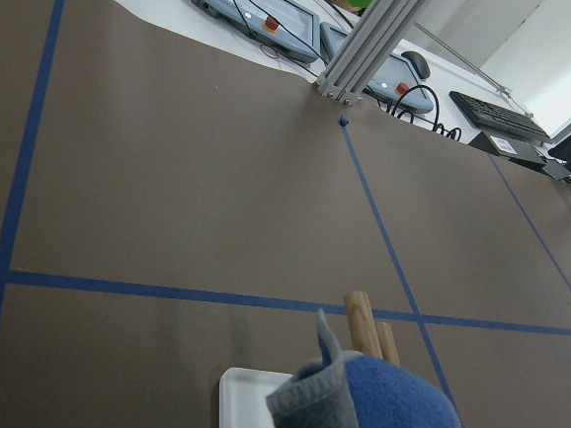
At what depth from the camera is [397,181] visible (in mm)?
680

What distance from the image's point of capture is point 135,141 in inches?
18.01

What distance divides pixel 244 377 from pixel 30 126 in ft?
0.934

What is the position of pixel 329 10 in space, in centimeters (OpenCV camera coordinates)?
(12.3, -57.1, 130.2)

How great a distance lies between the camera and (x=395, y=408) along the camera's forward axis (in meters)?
0.200

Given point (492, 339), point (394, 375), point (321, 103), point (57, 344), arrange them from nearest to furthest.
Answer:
point (394, 375), point (57, 344), point (492, 339), point (321, 103)

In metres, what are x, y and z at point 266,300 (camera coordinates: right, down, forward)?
(-0.017, 0.079, 0.415)

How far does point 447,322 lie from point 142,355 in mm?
354

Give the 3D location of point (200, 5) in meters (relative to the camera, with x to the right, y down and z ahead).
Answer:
(-0.172, -0.420, 0.934)

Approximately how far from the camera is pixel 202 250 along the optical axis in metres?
0.414

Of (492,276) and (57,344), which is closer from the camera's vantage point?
(57,344)

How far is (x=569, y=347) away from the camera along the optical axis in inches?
24.96

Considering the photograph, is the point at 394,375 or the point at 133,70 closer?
the point at 394,375

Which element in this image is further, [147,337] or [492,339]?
[492,339]

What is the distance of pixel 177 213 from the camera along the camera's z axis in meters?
0.427

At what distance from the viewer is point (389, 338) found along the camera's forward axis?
307 millimetres

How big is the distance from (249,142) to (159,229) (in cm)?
19.0

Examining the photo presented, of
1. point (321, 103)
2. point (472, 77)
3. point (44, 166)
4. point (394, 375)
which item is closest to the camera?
point (394, 375)

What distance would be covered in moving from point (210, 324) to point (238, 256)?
80 millimetres

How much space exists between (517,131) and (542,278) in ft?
2.739

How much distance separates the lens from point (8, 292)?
0.308m

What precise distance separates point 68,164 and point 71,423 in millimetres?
217

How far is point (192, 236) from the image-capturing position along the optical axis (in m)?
0.418
